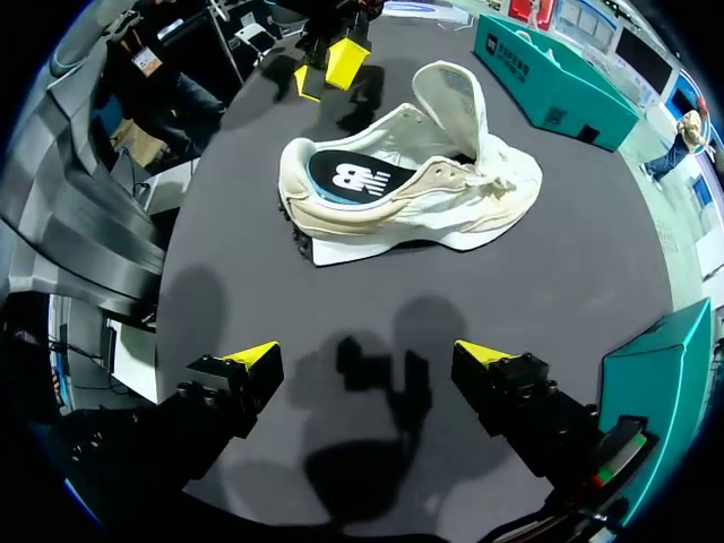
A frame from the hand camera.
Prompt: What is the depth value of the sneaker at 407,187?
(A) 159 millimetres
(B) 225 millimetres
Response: (A)

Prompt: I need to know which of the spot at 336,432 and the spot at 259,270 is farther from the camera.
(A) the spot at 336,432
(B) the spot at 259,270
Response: (B)

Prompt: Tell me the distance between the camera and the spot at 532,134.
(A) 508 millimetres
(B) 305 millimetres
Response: (B)

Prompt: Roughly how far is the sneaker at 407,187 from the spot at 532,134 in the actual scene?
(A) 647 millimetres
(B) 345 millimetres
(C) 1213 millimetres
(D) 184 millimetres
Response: (B)

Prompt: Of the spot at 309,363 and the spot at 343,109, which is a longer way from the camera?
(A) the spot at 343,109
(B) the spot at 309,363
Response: (A)

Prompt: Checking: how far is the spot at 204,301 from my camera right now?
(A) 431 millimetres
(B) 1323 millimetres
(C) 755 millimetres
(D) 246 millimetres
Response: (D)

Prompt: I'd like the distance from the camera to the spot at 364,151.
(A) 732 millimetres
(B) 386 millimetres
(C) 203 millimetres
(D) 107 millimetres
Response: (C)

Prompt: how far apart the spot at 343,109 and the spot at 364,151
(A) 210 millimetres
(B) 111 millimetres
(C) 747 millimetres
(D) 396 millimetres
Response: (A)

